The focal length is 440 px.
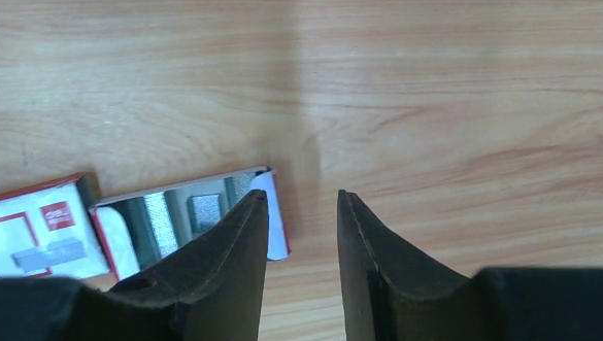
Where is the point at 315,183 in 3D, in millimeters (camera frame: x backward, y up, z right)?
(-184, -5, 6)

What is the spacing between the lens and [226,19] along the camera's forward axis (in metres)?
0.160

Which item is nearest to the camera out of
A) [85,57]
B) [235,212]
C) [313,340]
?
[235,212]

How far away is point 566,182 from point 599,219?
1.12 inches

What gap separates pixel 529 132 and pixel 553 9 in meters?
0.051

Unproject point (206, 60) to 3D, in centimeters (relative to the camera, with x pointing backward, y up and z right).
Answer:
(-16.4, 4.1, -3.5)

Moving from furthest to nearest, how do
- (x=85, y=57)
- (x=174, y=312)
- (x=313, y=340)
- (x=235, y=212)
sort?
(x=313, y=340) → (x=85, y=57) → (x=235, y=212) → (x=174, y=312)

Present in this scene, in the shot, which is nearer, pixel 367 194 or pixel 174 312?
pixel 174 312

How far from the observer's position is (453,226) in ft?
0.651

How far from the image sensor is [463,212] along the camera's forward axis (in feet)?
0.646

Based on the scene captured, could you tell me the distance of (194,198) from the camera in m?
0.176

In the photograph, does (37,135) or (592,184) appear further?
(592,184)

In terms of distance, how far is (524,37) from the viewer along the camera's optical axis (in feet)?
0.576

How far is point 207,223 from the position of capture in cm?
18.0

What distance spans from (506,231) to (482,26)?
9.3 cm

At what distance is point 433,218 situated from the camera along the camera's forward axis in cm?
19.6

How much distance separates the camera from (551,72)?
0.182 meters

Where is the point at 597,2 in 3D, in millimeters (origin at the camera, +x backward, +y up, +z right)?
(-175, 68, 120)

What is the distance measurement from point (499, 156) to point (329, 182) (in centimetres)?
7.5

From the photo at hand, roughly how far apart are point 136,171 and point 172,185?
1.5 cm

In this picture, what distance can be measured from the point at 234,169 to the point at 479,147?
0.342ft

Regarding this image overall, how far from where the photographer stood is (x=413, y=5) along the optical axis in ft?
0.546

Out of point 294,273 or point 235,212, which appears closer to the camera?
point 235,212
